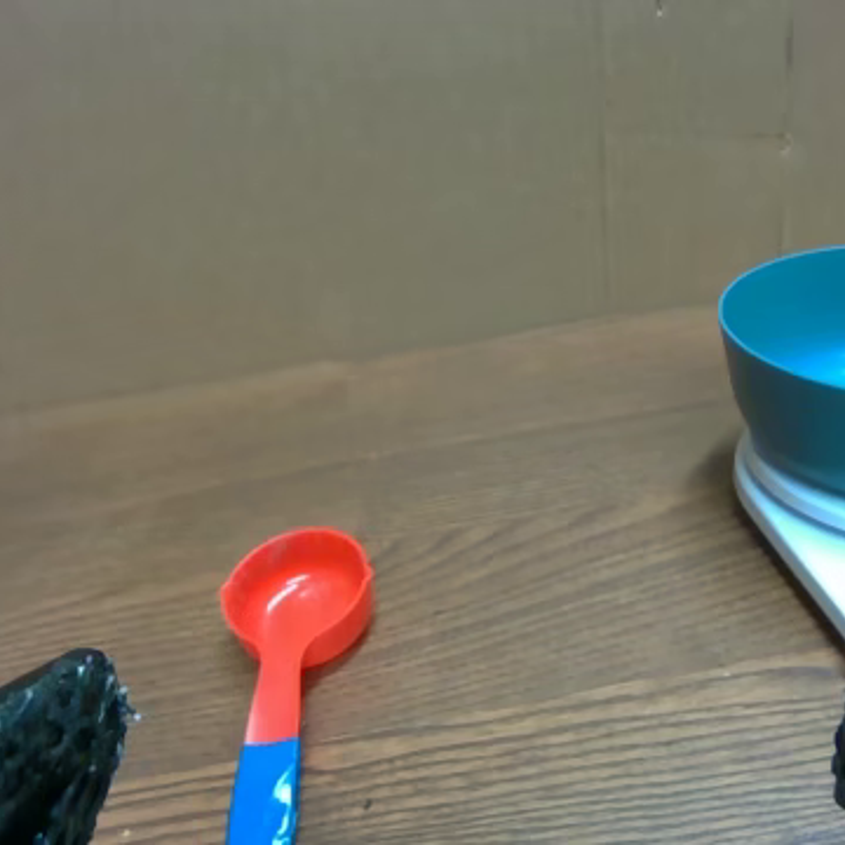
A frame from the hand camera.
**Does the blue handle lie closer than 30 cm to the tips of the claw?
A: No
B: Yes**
B: Yes

